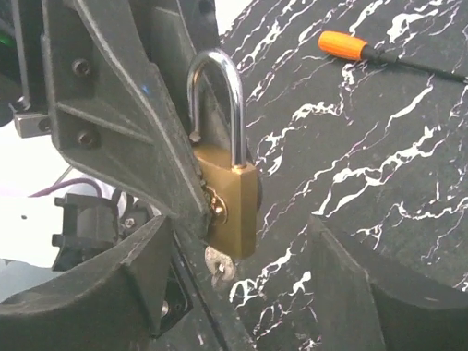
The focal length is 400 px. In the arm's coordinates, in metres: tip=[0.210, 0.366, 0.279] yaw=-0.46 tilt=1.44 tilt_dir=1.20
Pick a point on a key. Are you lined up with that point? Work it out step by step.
Key: at (219, 269)
Where the gripper would land if lowered vertically: (240, 221)
Error right in the picture ≈ -0.012 m
Error up in the picture ≈ -0.015 m
Picture right, in the arm's axes = (cos(yaw), sin(yaw)) = (cos(-0.46), sin(-0.46)) = (0.896, -0.444)
Picture up, in the arm's axes = (-sin(yaw), cos(yaw)) = (0.444, 0.896)
Move = error right × picture right + error up × picture up = -0.012 × (0.896, -0.444) + (-0.015) × (0.444, 0.896) = (-0.017, -0.008) m
Target = tip + move = (0.210, 0.366) + (-0.017, -0.008) = (0.193, 0.358) m
Length of the move = √((-0.017)² + (-0.008)²) = 0.019 m
Lined up (within 0.02 m)? 0.019 < 0.02, so yes
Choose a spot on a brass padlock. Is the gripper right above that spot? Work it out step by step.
Brass padlock: at (227, 195)
Where the gripper would land if lowered vertically: (240, 221)
Error right in the picture ≈ 0.012 m, ignoring height (the point only appears left of the landing spot because of the viewpoint)
Error up in the picture ≈ -0.003 m
Picture right, in the arm's axes = (cos(yaw), sin(yaw)) = (cos(-0.46), sin(-0.46)) = (0.896, -0.444)
Picture up, in the arm's axes = (-sin(yaw), cos(yaw)) = (0.444, 0.896)
Move = error right × picture right + error up × picture up = 0.012 × (0.896, -0.444) + (-0.003) × (0.444, 0.896) = (0.009, -0.008) m
Target = tip + move = (0.210, 0.366) + (0.009, -0.008) = (0.219, 0.358) m
Length of the move = √(0.009² + (-0.008)²) = 0.012 m
Lined up (within 0.02 m)? 0.012 < 0.02, so yes
